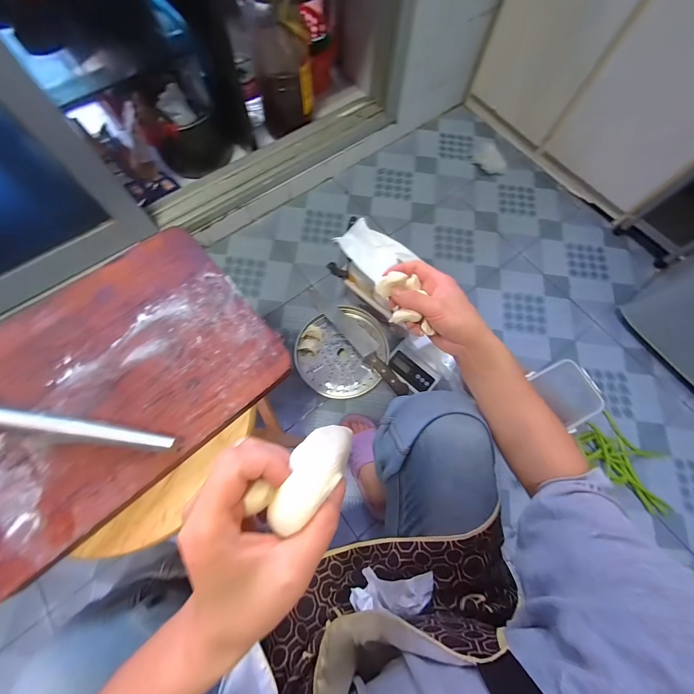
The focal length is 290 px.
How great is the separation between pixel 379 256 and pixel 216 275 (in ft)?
1.131

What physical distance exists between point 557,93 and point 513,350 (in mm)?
691

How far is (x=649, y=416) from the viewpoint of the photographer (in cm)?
74.0

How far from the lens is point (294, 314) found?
2.730 ft

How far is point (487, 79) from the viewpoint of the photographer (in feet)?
3.011

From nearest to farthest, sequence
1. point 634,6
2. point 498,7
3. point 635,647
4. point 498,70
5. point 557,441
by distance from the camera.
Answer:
point 635,647 < point 557,441 < point 634,6 < point 498,7 < point 498,70

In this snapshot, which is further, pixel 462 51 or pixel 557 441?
pixel 462 51

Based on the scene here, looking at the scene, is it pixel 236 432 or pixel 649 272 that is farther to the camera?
pixel 649 272

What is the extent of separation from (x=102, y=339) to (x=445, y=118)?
46.66 inches

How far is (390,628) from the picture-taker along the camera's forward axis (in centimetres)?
27.1

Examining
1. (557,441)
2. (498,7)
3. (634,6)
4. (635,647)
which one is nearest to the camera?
(635,647)

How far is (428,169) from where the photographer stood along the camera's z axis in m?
0.949

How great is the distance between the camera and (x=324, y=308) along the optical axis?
830 mm

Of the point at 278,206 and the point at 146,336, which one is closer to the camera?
the point at 146,336

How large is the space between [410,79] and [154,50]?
0.738 meters

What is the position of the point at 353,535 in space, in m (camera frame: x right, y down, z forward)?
(0.014, 0.429, 0.665)

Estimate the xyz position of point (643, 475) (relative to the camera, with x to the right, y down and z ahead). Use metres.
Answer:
(0.737, 0.320, 0.725)

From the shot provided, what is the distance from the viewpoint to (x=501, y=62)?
0.860m

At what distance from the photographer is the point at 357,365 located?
0.730 metres

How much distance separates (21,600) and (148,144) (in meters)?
1.094

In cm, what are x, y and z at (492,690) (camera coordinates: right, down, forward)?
(10.3, 24.2, 20.6)

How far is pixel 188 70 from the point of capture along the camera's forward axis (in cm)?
70.6

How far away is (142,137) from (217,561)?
1.008 m
